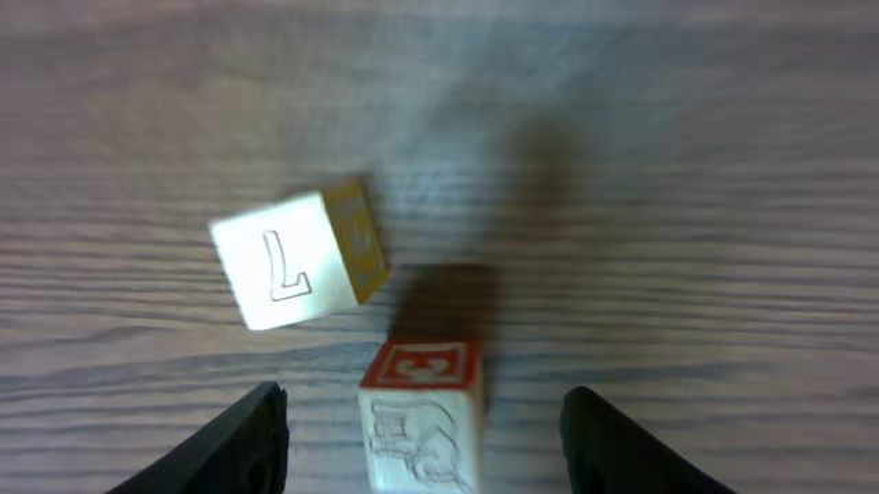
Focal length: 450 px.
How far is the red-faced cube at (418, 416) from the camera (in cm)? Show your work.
Physical span ~ 3.0 cm
Opposite edges: (361, 416), (481, 416)
Span in pixels = 481 - 361 = 120 px
Distance from the camera = focal length * physical span / span in pixels = 450 * 3.0 / 120 = 11.2 cm
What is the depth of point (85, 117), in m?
0.141
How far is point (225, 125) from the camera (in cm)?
13.4
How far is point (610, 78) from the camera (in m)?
0.115
